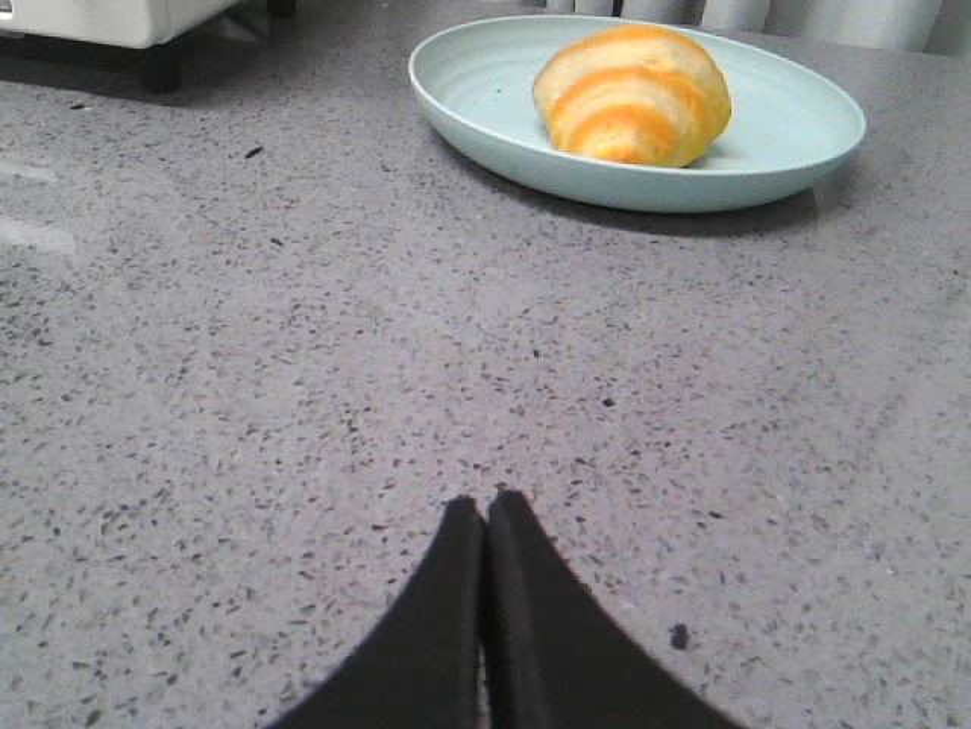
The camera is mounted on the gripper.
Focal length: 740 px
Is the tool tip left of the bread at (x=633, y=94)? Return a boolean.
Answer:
True
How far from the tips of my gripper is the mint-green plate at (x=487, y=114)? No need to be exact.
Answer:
About 28 cm.
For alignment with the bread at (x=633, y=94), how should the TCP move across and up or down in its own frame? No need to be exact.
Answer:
6 cm to the right, 6 cm up.
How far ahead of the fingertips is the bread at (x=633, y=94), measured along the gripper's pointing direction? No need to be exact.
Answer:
About 21 cm.
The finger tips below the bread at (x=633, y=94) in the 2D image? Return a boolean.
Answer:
True.
